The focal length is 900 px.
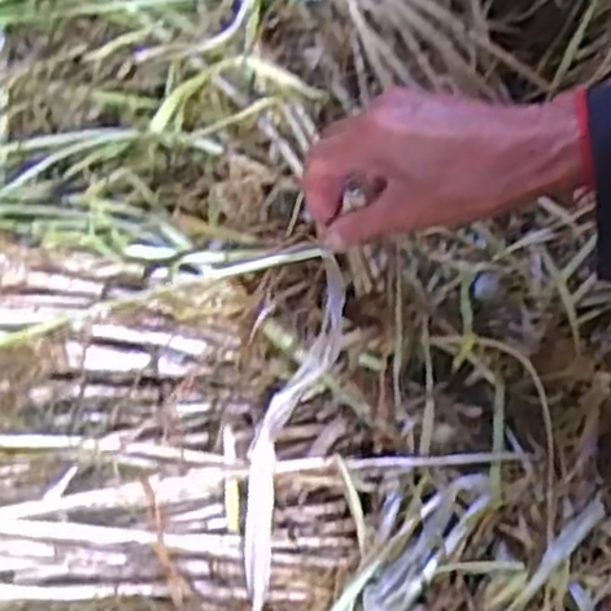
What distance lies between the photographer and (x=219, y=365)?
527 millimetres

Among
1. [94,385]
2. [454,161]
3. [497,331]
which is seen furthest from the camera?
[497,331]

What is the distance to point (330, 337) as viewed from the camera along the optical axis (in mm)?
524

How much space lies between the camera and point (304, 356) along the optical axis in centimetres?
51.3

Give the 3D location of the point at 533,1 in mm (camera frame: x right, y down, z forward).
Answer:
(186, -244, 775)

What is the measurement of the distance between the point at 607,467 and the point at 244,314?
0.24 m

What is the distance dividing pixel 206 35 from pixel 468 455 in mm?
312

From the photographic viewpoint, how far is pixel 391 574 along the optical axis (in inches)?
18.91

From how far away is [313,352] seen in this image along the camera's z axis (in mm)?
513

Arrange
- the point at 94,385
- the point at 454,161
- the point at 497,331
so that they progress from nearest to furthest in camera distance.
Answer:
the point at 454,161, the point at 94,385, the point at 497,331

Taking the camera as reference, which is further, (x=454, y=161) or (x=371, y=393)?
(x=371, y=393)

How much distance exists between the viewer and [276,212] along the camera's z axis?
23.27 inches

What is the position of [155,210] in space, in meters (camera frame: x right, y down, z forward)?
(-0.098, -0.059, 0.592)

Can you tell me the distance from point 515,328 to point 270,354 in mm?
168

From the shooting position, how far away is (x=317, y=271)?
1.842 ft

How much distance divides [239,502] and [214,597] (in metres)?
0.06

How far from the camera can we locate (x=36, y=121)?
66.7cm

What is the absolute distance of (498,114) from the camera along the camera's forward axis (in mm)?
469

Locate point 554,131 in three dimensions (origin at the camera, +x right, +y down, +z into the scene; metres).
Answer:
(0.122, -0.083, 0.455)

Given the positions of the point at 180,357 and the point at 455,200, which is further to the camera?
the point at 180,357

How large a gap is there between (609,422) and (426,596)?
0.18 meters

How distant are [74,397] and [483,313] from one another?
26.0 centimetres
